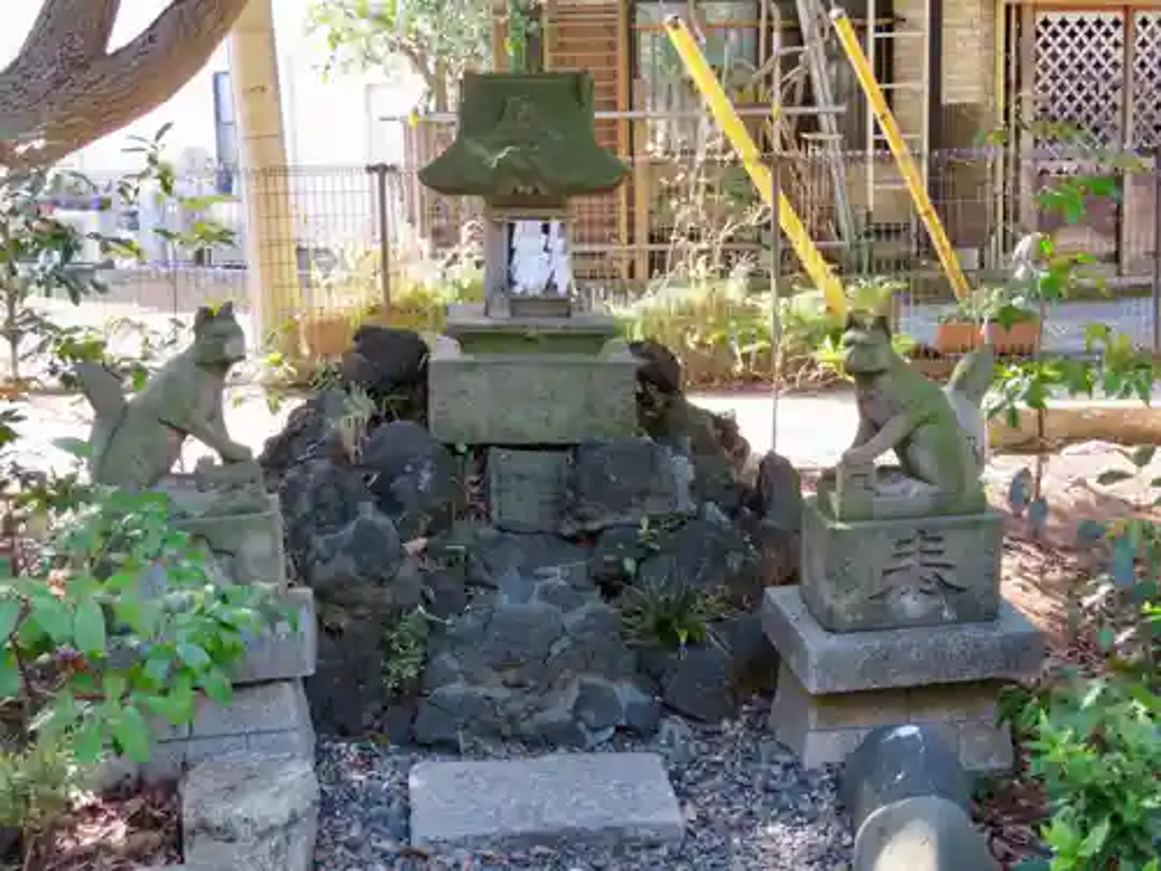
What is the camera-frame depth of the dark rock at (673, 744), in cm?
544.5
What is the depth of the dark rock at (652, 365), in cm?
770.7
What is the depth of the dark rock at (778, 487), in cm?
678.9
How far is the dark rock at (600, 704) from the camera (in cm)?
551.6
